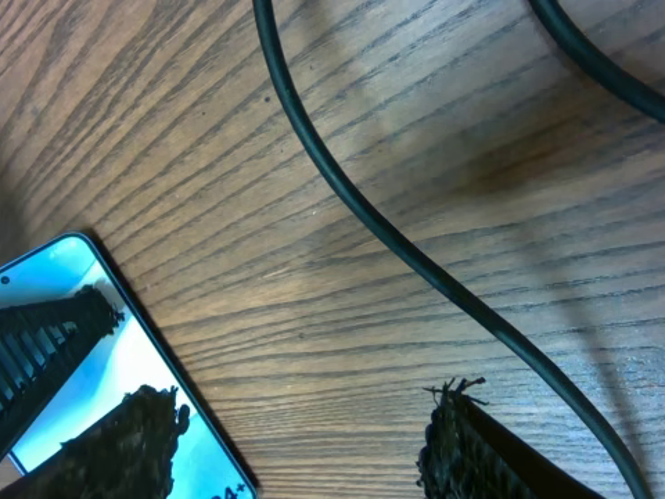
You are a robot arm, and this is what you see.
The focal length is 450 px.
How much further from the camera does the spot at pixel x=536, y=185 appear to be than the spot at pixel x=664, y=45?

2.0 cm

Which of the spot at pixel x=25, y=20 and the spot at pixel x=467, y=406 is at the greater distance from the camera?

The spot at pixel x=25, y=20

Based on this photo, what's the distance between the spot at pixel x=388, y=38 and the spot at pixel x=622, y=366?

11.4 cm

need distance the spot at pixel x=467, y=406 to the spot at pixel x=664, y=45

9.1 cm

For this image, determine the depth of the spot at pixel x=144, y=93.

15.9 cm

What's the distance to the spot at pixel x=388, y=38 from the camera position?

12.2 cm

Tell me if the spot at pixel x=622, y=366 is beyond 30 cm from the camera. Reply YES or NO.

NO

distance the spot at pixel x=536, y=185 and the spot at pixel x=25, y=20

19.4 cm

